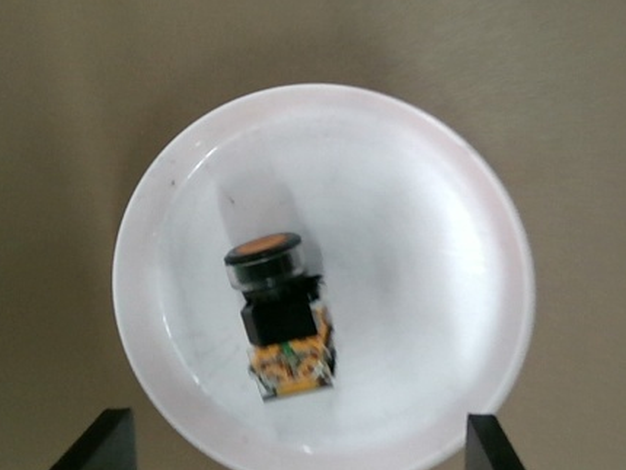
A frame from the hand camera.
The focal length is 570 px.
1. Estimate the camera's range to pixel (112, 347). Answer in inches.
11.3 inches.
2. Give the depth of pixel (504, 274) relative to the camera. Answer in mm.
243 millimetres.
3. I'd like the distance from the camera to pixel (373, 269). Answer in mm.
258 millimetres.
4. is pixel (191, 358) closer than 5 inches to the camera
No.
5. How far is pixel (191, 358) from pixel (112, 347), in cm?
4.3 centimetres.
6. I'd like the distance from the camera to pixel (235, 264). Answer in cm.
23.4 centimetres.
